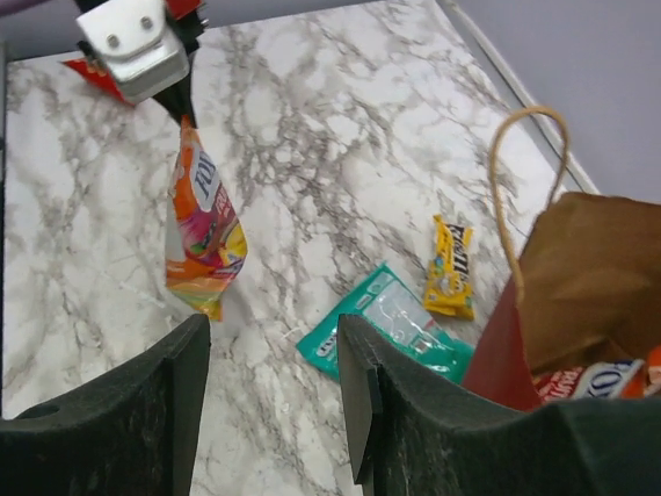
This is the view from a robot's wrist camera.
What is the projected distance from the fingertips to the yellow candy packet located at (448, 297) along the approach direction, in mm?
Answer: 199 mm along the approach axis.
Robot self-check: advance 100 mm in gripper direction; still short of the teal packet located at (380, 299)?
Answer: yep
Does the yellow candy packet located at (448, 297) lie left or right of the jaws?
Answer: It's right for the yellow candy packet located at (448, 297).
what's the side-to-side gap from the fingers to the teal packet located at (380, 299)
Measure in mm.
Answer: My estimate is 101 mm right.
